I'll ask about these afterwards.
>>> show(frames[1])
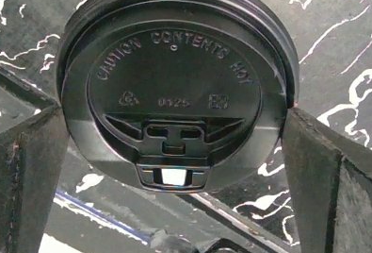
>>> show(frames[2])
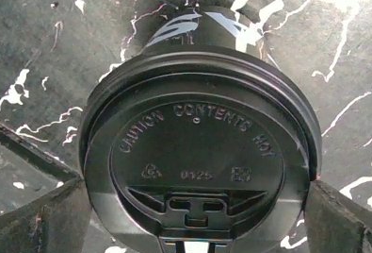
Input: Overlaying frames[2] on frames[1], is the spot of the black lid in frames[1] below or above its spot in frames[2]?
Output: Above
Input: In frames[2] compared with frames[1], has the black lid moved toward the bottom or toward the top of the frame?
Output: Toward the bottom
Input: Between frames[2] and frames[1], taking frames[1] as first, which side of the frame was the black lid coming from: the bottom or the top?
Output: The top
